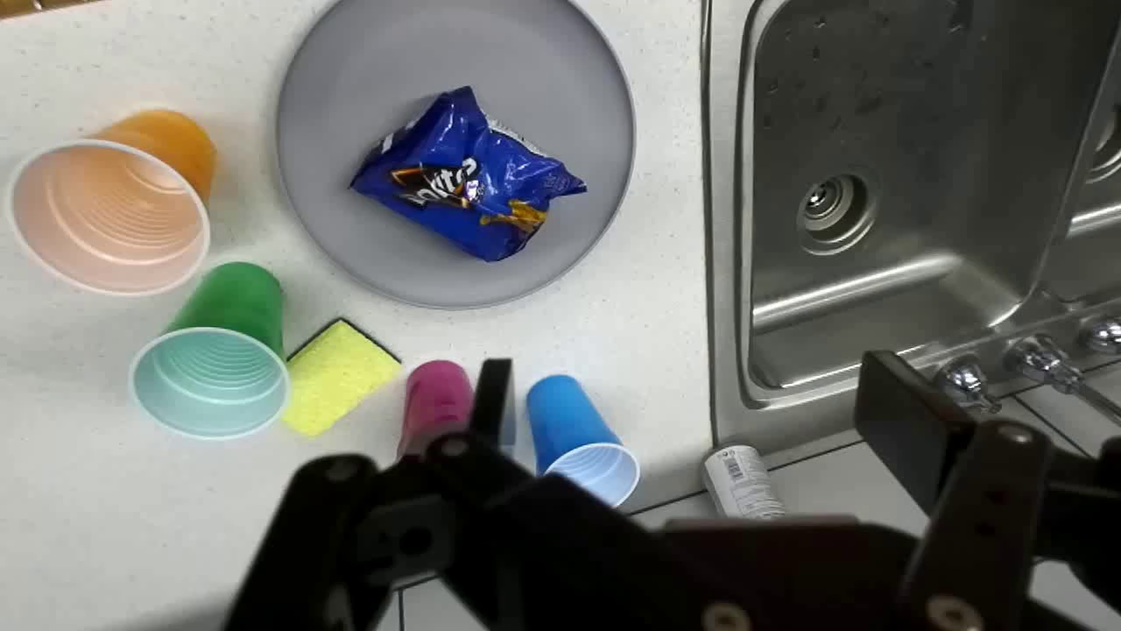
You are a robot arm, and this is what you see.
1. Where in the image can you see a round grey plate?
(333, 80)
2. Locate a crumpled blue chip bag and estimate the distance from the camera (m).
(464, 179), 0.441 m
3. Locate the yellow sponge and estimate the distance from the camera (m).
(337, 378), 0.547 m
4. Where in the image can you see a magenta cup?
(435, 398)
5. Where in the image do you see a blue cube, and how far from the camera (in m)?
Not in frame
